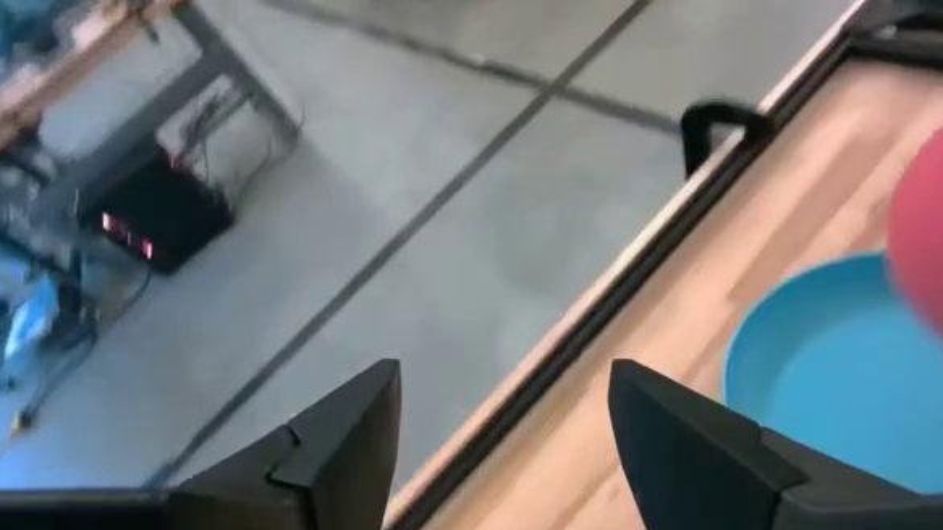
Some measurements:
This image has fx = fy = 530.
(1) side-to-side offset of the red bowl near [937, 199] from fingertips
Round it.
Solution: right 20 centimeters
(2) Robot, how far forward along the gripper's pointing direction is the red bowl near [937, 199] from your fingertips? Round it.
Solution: 14 centimeters
